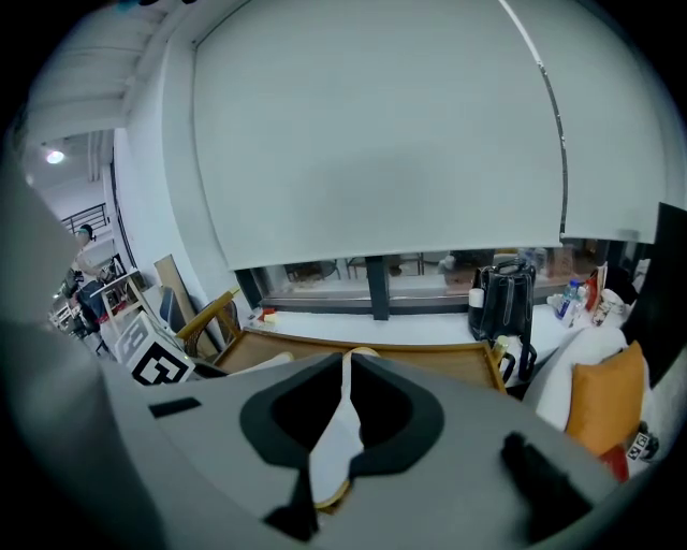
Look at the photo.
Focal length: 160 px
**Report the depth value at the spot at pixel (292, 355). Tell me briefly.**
Around 35.9 centimeters.

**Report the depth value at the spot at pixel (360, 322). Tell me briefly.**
Around 83.4 centimeters.

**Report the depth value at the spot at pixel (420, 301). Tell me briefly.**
Around 81.2 centimeters.

